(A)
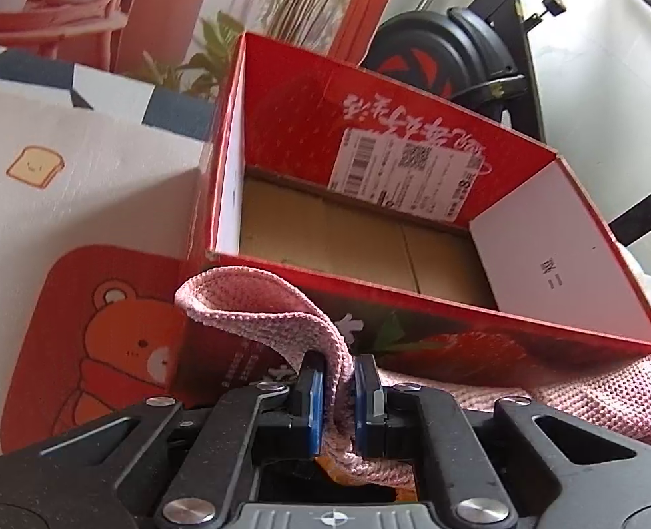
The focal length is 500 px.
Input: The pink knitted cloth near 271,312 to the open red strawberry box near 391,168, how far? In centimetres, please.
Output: 30.0cm.
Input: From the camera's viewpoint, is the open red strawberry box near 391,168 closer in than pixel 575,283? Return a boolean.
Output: False
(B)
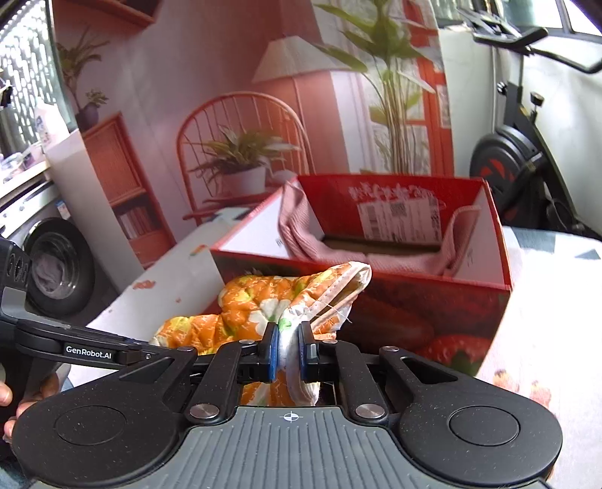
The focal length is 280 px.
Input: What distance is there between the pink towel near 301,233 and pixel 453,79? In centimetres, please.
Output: 115.8cm.
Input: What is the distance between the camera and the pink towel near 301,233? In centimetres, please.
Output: 41.8cm.
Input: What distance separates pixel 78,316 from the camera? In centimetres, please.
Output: 113.0cm.
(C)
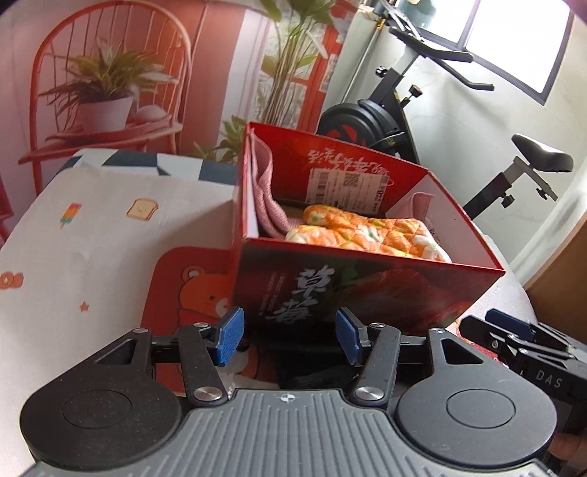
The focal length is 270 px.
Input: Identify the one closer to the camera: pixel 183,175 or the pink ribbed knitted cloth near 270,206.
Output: The pink ribbed knitted cloth near 270,206.
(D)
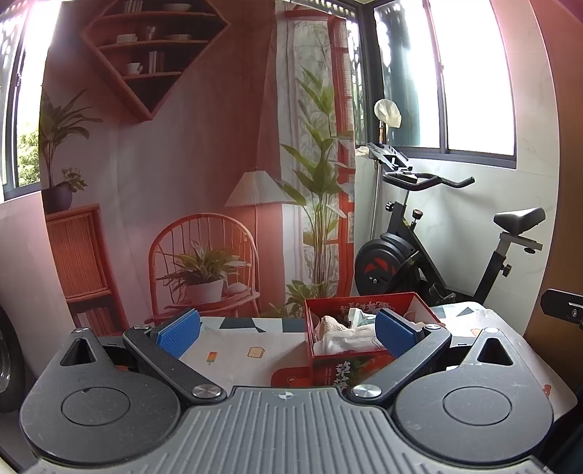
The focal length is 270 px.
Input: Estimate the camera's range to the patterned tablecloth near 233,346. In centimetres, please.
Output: 70.5cm.
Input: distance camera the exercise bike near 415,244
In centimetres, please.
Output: 127.0cm.
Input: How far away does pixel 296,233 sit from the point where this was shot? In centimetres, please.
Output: 110.7cm.
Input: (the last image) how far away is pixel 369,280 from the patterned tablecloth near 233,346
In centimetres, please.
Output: 106.4cm.
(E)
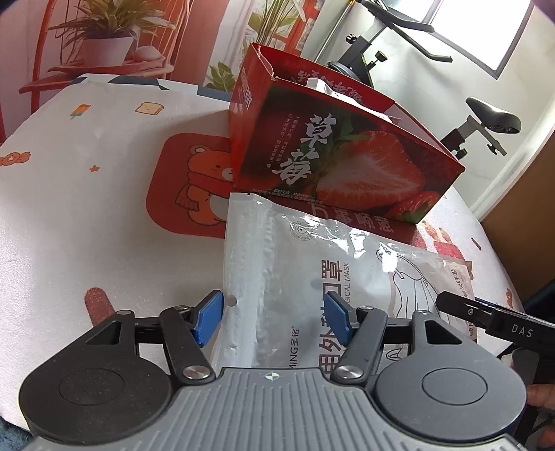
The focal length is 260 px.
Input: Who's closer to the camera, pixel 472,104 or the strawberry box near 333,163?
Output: The strawberry box near 333,163.
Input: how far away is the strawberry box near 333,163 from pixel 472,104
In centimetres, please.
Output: 88.7cm.
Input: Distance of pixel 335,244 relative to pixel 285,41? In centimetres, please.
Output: 91.6cm.
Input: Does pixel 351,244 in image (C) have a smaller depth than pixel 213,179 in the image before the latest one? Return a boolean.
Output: True
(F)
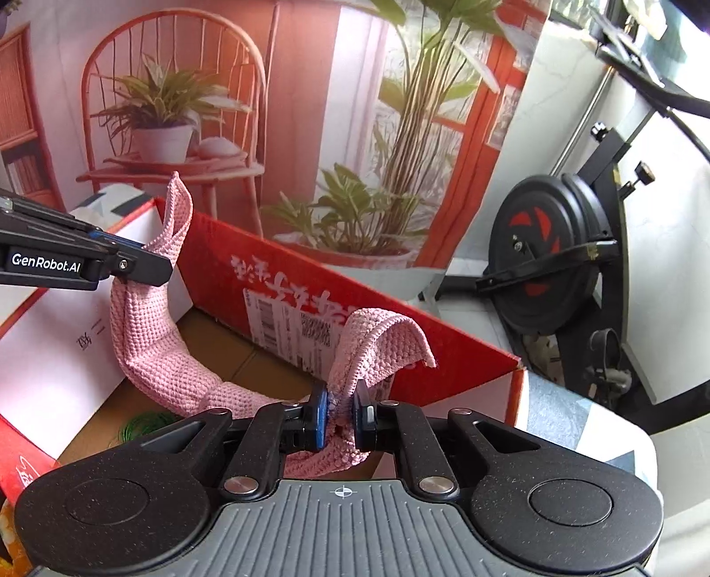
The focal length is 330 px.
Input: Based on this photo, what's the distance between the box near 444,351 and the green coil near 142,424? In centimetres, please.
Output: 24.2cm.
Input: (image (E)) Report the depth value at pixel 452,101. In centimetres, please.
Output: 89.4cm.
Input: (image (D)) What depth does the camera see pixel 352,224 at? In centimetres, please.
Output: 125.2cm.
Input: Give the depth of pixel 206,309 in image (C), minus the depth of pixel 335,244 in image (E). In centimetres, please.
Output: 9.7cm.
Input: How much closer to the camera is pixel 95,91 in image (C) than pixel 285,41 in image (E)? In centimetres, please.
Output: 31.7cm.
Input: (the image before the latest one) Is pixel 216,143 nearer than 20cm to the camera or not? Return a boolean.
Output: False
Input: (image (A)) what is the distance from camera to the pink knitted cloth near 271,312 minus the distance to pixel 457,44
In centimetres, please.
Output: -90.6cm.
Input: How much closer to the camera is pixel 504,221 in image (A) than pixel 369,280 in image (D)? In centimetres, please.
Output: 111.1cm.
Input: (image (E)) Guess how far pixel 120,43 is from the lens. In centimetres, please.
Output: 44.8cm.
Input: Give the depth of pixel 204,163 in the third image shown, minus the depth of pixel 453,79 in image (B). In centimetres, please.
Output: -40.0cm.
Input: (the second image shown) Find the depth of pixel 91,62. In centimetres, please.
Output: 57.6cm.
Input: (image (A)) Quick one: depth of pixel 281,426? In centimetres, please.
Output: 9.7cm.
